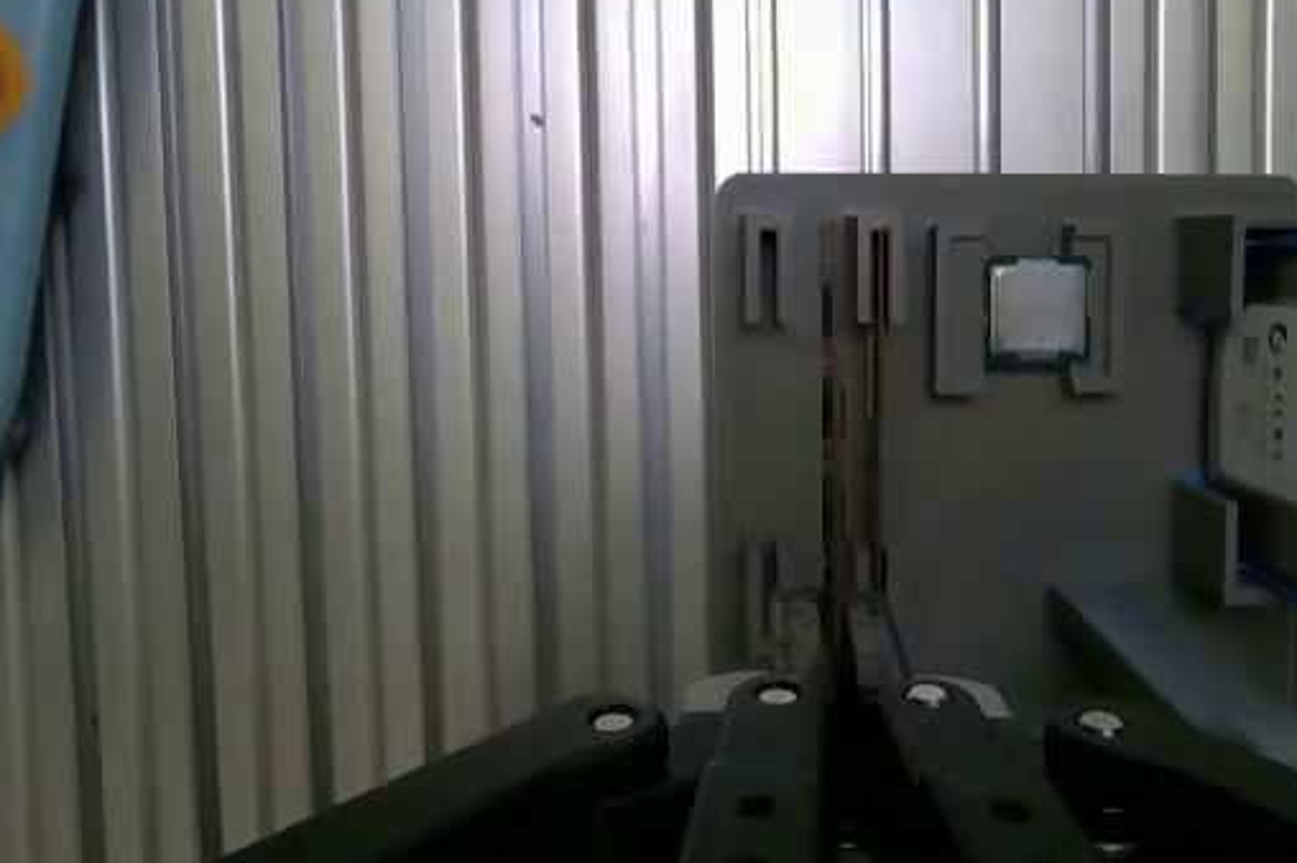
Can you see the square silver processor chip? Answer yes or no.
yes
